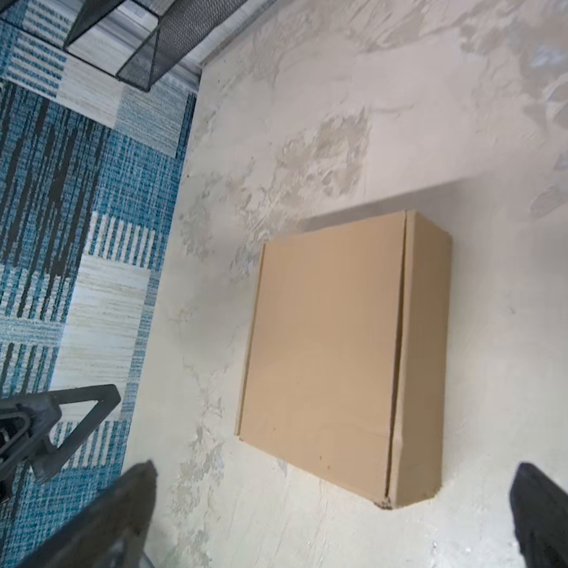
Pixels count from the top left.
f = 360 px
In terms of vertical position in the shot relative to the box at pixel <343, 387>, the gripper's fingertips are further down.
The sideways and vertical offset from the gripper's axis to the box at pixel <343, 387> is 0.9 cm to the right and 6.8 cm down.
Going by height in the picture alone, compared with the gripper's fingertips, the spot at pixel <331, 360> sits higher.
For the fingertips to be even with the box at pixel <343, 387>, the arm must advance 11.1 cm.
